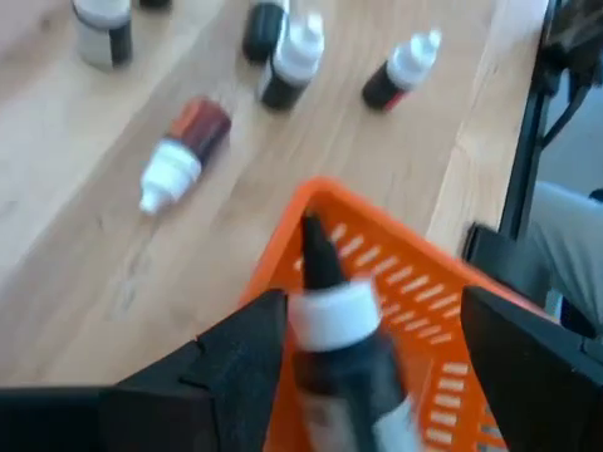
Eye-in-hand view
[request] Which side should I shove the orange tray @ [412, 301] from, left or right, so it slides out of the frame across the more distant side edge? Answer in JSON.
[reply] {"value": "right"}
[request] Say someone nudges the orange tray @ [412, 301] straight toward the middle of the picture. Would it slide left or right? Answer in JSON.
[reply] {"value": "left"}
